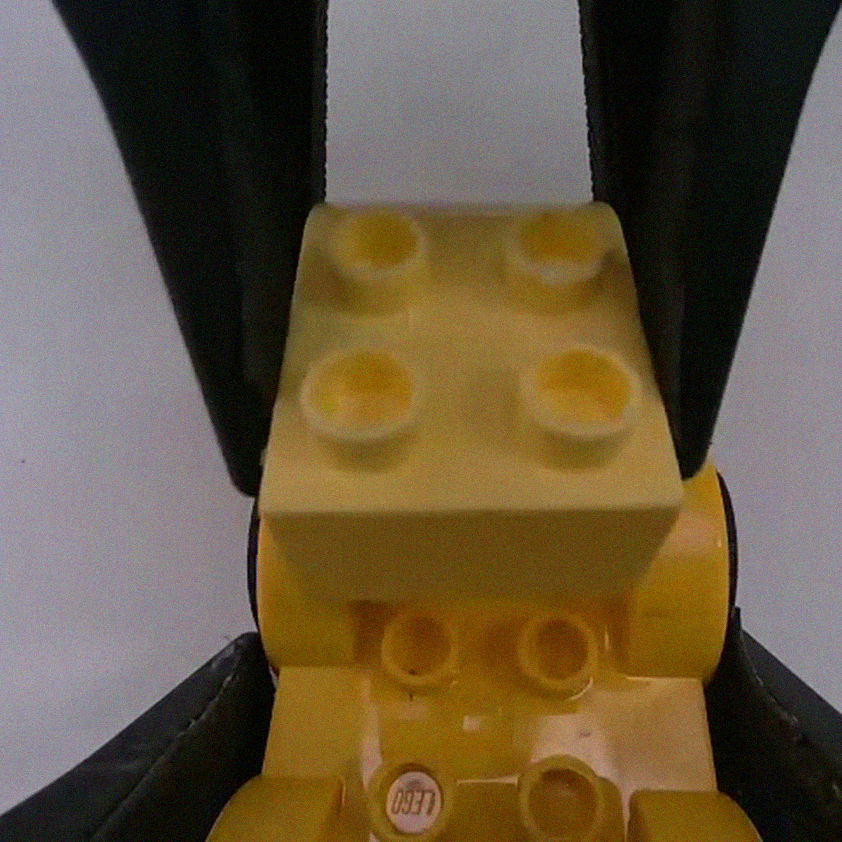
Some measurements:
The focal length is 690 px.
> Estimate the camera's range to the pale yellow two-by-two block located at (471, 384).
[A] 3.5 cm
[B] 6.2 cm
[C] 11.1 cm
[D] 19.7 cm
B
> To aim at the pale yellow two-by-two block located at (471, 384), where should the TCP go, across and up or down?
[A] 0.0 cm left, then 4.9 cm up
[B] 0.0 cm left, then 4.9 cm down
A
